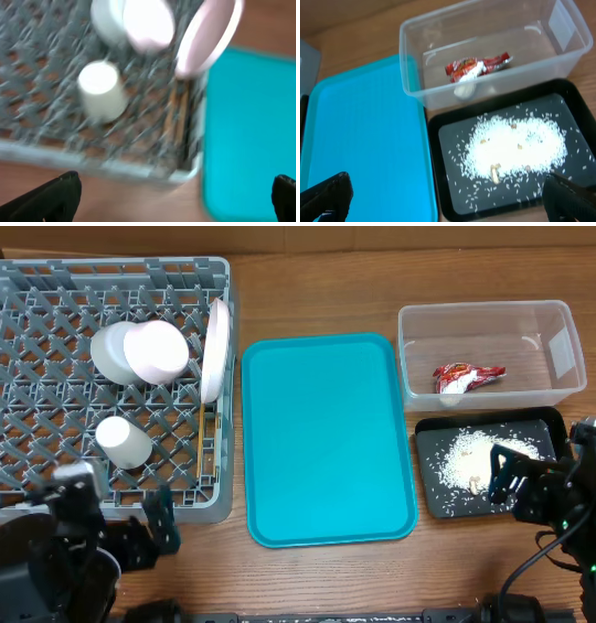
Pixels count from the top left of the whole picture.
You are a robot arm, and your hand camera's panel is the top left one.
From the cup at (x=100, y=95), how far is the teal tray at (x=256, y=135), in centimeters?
34.2 centimeters

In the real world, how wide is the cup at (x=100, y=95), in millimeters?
67 millimeters

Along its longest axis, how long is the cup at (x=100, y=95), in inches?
4.3 inches

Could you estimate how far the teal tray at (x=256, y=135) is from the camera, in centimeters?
45.4 centimeters

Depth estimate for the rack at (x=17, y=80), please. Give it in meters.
0.382 meters

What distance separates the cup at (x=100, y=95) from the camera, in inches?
11.8 inches

